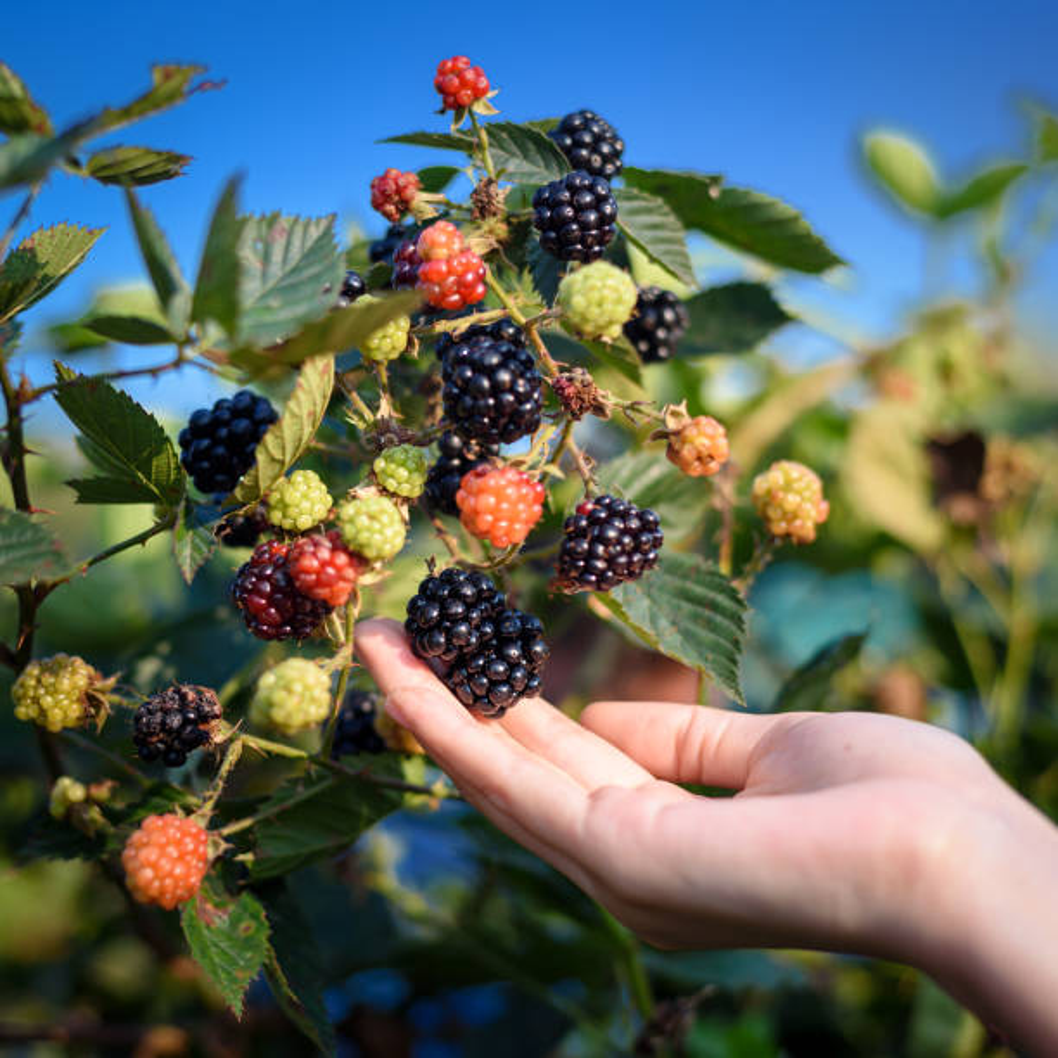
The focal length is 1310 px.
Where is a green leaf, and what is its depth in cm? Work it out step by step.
Pixel: (332, 331)
Edge pixels: (241, 365), (420, 298)
Apparent size = √((420 − 241)² + (365 − 298)²) = 191 px
Real size ≈ 4.0 cm
Depth = focal length × real size / apparent size = 1310 × 4.0 / 191 = 27.4 cm
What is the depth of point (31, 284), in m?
0.311
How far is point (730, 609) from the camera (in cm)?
35.4
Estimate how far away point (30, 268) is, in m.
0.317
